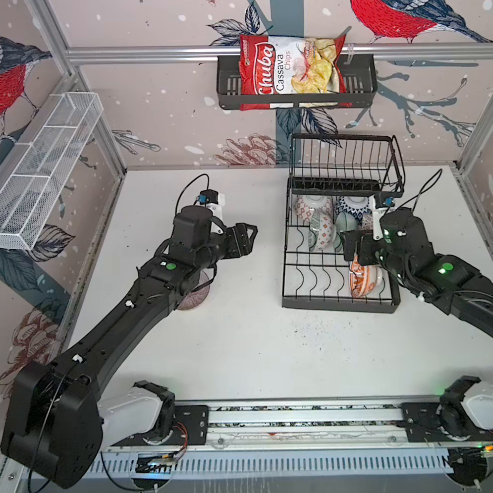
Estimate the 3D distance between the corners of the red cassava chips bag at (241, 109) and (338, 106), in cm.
24.5
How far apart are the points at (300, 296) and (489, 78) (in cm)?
81.8
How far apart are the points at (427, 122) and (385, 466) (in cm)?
92.6
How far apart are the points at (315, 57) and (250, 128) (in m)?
0.37
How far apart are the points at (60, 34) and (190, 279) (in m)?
0.73
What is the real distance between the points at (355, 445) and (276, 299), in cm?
35.0
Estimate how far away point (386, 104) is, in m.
1.09
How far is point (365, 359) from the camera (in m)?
0.83
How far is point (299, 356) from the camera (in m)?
0.84
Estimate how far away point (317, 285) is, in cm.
93.3
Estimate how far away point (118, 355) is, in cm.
54.6
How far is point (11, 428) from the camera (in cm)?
41.3
